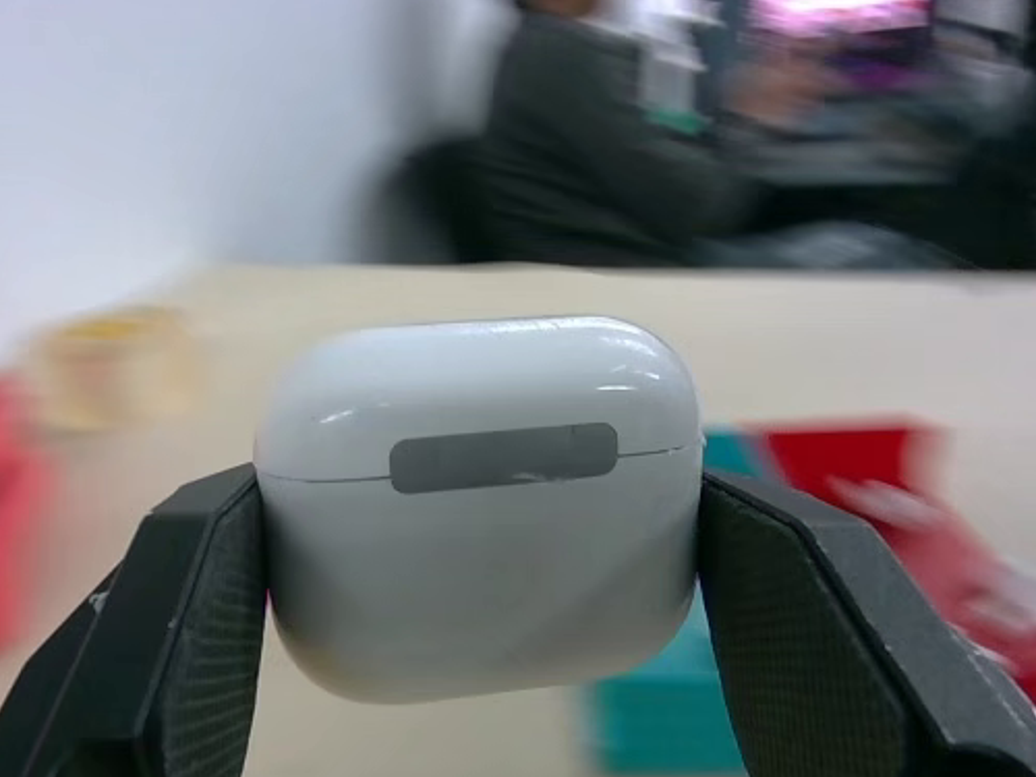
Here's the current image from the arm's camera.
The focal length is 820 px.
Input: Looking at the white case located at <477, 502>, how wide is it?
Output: 4.9 centimetres.
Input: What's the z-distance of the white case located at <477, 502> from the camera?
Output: 8.8 centimetres.
